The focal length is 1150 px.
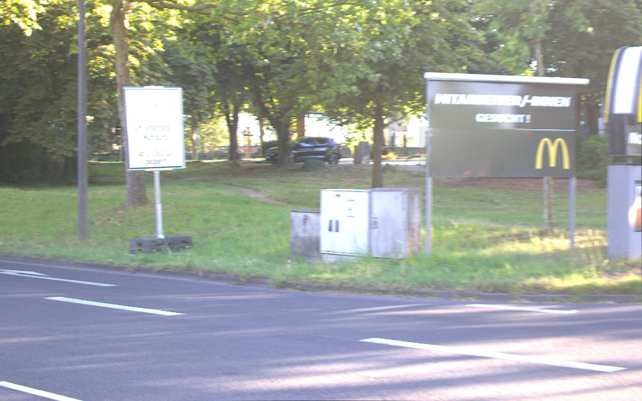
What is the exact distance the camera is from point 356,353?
414 inches

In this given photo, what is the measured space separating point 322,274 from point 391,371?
8.09 meters

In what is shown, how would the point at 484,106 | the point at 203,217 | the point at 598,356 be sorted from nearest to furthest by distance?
the point at 598,356 → the point at 484,106 → the point at 203,217

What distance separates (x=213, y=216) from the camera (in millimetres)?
27078

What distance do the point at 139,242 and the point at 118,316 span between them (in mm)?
11448

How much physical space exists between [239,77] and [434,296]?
37841mm

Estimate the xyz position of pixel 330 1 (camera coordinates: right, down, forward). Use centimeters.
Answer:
(28, -471, 2783)

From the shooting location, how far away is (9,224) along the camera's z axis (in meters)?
30.3

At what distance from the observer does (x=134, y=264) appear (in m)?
21.0

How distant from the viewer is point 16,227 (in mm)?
29224

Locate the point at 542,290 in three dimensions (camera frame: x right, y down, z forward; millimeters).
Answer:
(2969, 1246, 15228)

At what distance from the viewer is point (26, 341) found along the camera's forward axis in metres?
11.5

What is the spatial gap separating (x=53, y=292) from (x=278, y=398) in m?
8.90

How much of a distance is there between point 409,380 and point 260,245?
12868mm

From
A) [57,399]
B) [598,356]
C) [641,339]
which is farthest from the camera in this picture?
[641,339]

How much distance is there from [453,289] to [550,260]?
8.27ft

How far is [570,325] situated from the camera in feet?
41.0

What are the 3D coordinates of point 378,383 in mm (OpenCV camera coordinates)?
(460, 1439, 8853)

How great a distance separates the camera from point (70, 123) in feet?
140

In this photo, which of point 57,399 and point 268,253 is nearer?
point 57,399

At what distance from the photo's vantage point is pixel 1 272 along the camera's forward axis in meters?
20.5

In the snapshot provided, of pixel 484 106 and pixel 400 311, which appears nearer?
pixel 400 311

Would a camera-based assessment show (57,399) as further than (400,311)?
No
